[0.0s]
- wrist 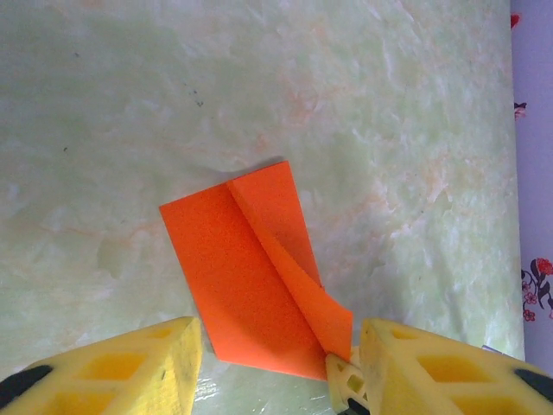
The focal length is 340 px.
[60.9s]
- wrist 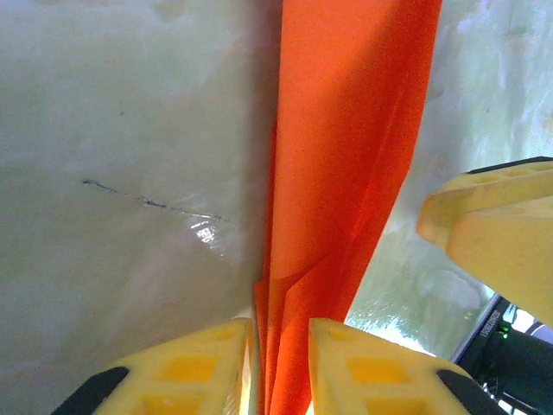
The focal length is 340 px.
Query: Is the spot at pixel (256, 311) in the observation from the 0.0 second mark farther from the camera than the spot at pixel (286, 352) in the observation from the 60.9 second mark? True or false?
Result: True
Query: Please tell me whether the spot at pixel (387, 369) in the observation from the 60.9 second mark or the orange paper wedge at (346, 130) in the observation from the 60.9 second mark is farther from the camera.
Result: The orange paper wedge at (346, 130) in the observation from the 60.9 second mark
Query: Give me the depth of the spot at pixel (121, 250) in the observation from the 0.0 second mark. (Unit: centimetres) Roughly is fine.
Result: 18 cm
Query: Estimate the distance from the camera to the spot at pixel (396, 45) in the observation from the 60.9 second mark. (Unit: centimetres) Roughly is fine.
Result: 12 cm
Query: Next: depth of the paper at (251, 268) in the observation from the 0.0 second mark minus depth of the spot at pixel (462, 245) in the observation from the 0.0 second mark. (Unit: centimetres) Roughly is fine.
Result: -21 cm
